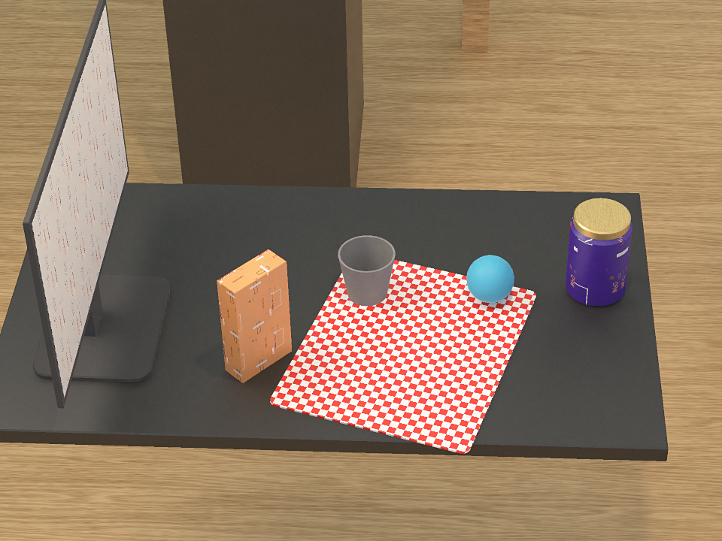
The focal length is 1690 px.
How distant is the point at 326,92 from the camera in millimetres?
3673

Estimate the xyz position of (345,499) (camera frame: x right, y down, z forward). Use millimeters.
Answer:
(-30, 449, 3325)

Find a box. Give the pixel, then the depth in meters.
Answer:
[255, 315], 2.316 meters

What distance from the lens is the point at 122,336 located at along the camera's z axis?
2433 millimetres

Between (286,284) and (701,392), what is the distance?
1.465 meters

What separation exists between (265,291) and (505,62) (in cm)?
229.4

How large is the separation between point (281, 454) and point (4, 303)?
791 millimetres

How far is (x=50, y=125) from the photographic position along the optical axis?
4.291m

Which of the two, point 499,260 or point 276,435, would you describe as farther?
point 499,260

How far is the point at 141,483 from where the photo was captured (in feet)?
11.043

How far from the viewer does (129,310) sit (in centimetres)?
247.5

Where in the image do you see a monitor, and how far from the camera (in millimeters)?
[83, 237], 2290 millimeters

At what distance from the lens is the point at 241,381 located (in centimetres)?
236.9

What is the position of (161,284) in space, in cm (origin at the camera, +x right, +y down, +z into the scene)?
(-29.7, 2.1, 251.8)

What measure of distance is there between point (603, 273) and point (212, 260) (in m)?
0.592

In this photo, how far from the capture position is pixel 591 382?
92.97 inches

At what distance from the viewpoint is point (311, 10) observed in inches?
139.33

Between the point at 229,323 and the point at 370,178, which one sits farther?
the point at 370,178

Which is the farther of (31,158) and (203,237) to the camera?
(31,158)
